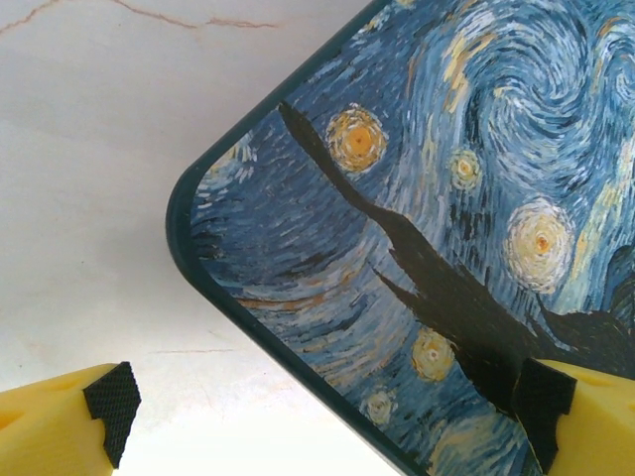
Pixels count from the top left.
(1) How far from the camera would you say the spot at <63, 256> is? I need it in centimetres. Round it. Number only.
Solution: 12
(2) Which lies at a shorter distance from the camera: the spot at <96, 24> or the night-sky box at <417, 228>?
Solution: night-sky box at <417, 228>
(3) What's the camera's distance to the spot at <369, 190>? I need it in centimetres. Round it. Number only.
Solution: 10
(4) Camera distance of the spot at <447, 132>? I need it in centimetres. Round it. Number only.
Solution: 11
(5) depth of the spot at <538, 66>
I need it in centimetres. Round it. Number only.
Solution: 11
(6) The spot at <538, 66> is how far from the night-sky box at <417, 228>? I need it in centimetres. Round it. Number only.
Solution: 6
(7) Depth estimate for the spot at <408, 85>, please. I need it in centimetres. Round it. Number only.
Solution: 10
